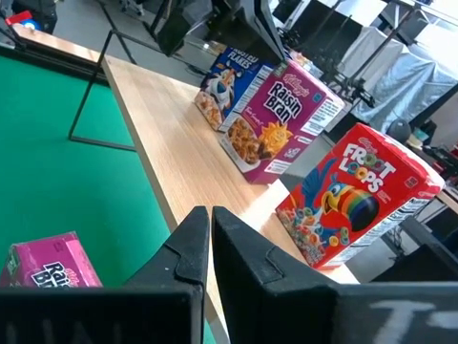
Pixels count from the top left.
Prompt: Is the nutrition label at (x=328, y=110) farther from the right or left edge of the photo?
Response: left

Prompt: To protect a centred gripper from the nutrition label at (x=328, y=110), on which side should a bumper pad go, left or right?
Response: right

